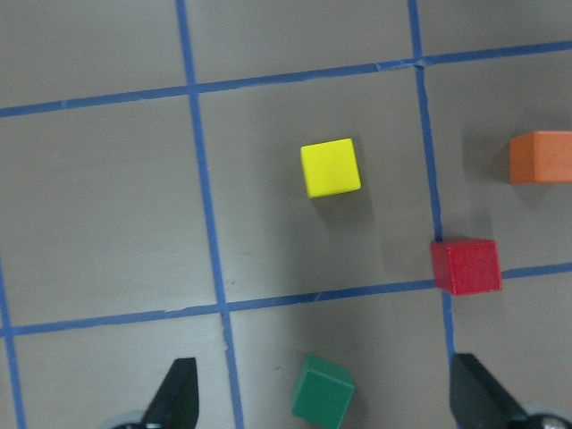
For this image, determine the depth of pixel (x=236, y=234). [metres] about 0.449 m
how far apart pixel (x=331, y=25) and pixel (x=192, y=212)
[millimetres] about 251 mm
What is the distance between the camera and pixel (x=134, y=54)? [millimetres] about 447 mm
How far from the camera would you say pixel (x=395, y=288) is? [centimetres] about 44.9 cm
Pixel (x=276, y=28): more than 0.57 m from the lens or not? no
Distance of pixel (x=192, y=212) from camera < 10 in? no
